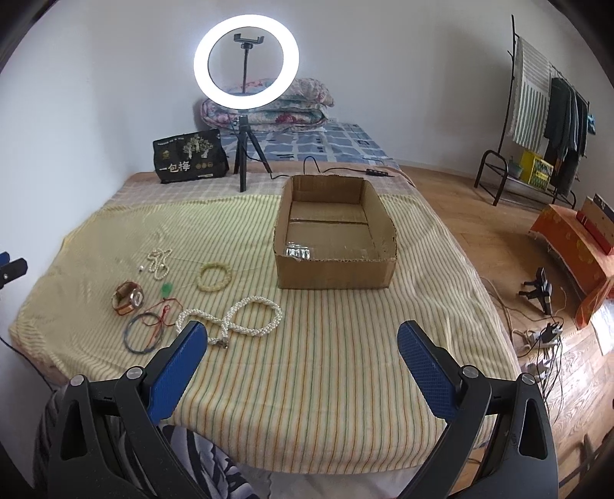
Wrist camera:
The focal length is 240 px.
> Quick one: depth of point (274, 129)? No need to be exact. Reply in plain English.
Around 120 centimetres.
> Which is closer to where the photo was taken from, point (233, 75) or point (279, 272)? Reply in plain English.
Pretty sure it's point (279, 272).
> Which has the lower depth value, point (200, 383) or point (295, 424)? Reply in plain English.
point (295, 424)
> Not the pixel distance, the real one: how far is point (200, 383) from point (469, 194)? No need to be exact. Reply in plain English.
The distance is about 193 centimetres.
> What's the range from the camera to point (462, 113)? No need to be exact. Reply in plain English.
136 centimetres from the camera.
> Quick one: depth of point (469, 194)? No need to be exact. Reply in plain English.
Looks like 142 centimetres.
